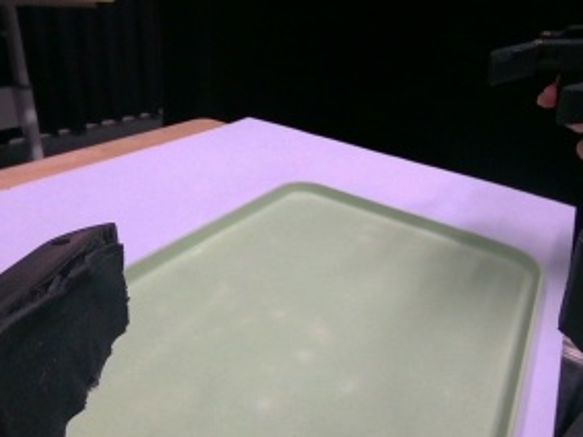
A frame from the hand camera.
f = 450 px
Which sits closer to the camera, the point at (513, 176) or the point at (69, 207), in this frame? Return JSON.
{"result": "point at (69, 207)"}
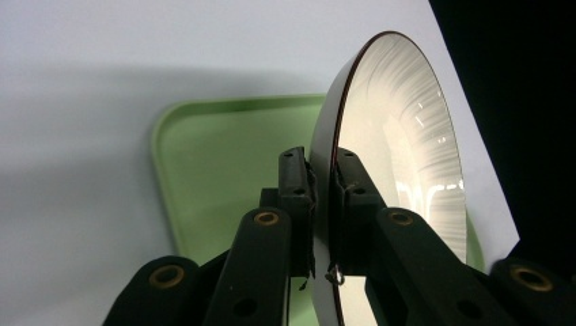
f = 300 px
Which sits closer to the camera, the point at (332, 154) or the point at (252, 87), in this frame? Return JSON.
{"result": "point at (332, 154)"}
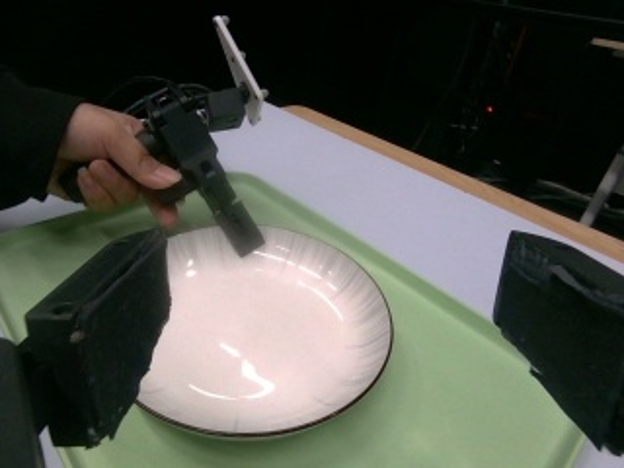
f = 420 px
Which sits closer to the camera, the point at (420, 242) or the point at (151, 114), in this frame? Return JSON.
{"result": "point at (151, 114)"}
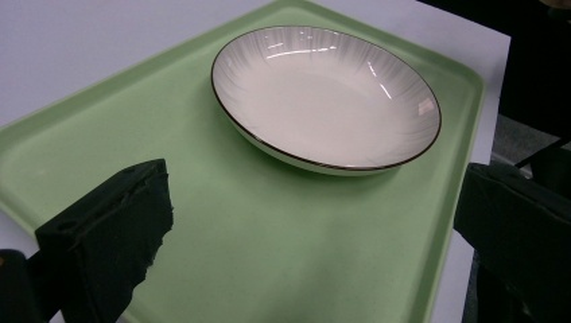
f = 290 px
Which sits closer to the camera, the point at (299, 213) or the point at (26, 42), in this frame? Return JSON.
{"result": "point at (299, 213)"}
